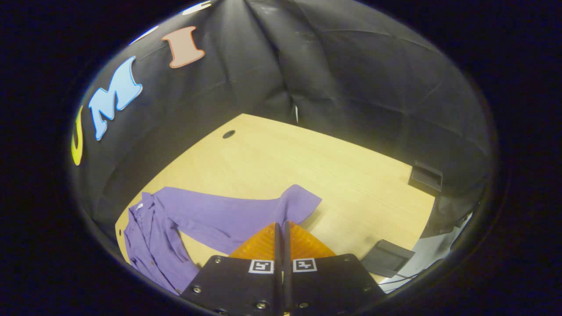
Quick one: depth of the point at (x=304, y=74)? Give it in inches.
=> 18.3 in
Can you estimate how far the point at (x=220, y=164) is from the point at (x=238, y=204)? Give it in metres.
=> 0.165 m
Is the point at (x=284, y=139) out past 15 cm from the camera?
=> Yes
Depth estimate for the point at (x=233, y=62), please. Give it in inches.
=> 17.0 in
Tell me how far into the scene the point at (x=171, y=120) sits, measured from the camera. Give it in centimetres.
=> 41.4 cm
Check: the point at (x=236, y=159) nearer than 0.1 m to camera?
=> No
